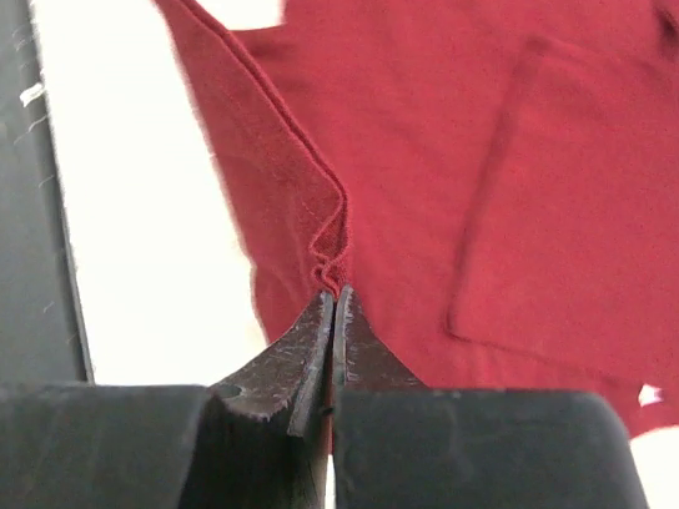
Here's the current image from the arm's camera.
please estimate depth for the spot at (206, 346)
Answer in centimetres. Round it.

27

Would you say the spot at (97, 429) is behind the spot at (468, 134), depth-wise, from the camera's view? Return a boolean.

False

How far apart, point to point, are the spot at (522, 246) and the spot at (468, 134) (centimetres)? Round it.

7

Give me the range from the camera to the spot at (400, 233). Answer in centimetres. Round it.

28

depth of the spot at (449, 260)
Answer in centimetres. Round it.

28

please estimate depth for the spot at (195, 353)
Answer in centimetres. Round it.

27

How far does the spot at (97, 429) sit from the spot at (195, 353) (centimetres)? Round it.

24

